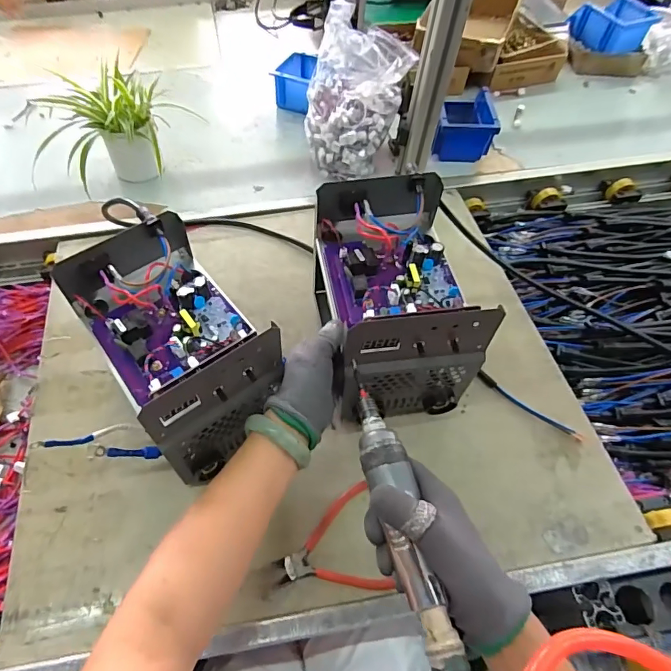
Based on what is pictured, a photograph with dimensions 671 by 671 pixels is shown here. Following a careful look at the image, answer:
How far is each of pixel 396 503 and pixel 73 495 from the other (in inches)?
15.46

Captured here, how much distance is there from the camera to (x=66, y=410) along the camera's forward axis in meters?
0.56

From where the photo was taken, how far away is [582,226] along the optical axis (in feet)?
2.78

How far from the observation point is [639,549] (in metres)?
0.52

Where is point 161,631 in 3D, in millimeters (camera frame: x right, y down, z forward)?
(-117, 199, 286)

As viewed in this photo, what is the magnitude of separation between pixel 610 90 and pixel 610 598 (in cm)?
103.1

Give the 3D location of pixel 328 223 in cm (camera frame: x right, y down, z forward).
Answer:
(-1.1, -13.0, 53.6)

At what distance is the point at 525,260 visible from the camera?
0.78 metres

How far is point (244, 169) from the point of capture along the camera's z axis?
0.85 meters

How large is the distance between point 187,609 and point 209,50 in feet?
4.53

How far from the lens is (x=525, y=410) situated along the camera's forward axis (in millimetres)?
605

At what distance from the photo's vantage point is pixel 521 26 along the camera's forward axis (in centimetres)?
107.8

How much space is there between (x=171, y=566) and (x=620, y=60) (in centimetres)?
129.7

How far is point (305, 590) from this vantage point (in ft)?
1.54

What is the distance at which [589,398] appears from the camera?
0.69m

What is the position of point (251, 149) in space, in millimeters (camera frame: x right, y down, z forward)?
(-167, -359, 879)

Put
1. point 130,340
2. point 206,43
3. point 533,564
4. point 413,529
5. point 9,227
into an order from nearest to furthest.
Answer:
1. point 413,529
2. point 130,340
3. point 533,564
4. point 9,227
5. point 206,43

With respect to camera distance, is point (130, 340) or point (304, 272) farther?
point (304, 272)

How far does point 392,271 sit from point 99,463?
0.42 meters

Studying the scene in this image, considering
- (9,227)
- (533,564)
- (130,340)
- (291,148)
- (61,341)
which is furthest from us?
(291,148)

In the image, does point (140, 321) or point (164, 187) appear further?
point (164, 187)

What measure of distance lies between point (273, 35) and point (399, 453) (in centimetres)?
138.9
